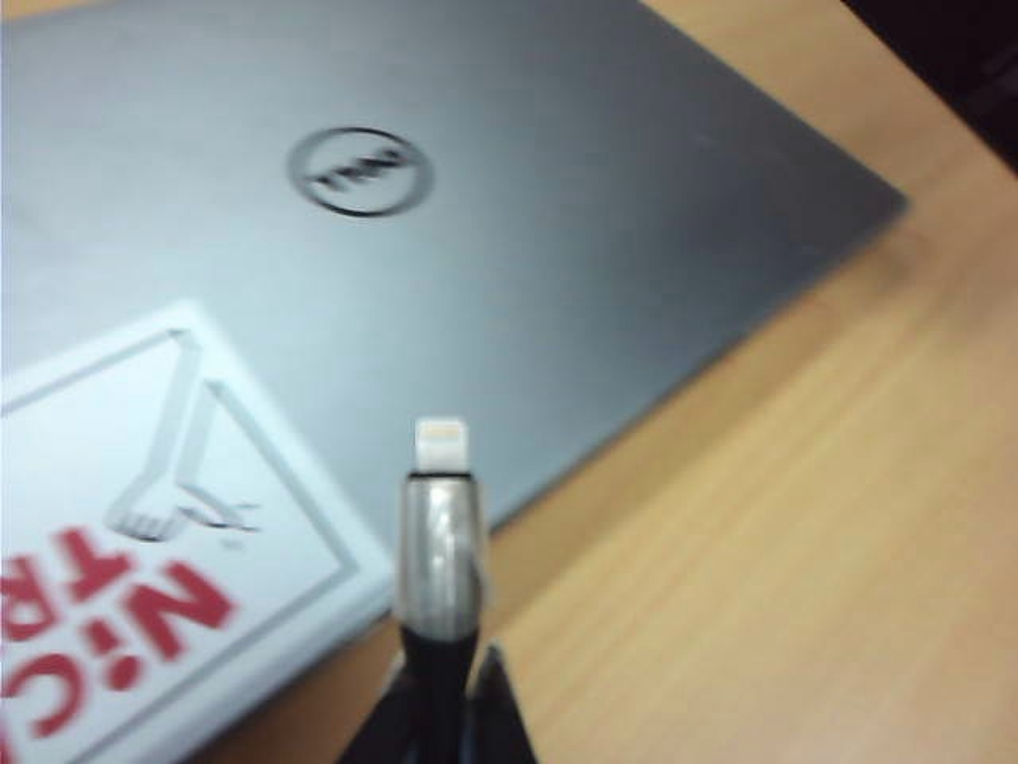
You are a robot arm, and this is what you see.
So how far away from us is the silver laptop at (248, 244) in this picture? About 197 millimetres.
